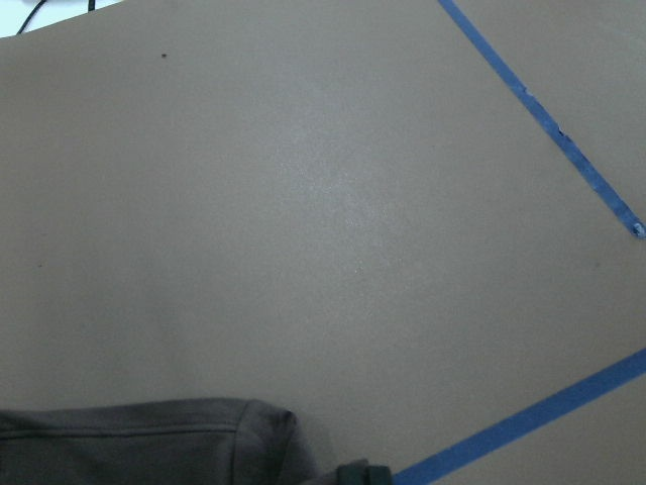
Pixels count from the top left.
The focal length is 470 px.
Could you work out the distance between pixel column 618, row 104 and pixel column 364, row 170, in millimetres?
About 177 mm
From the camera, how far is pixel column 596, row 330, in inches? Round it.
About 10 in
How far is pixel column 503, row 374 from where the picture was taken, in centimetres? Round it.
About 24 cm
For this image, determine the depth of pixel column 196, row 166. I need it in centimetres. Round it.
About 31 cm
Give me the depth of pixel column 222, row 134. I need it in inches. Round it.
About 12 in
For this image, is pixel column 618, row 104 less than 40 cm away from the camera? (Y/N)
Y
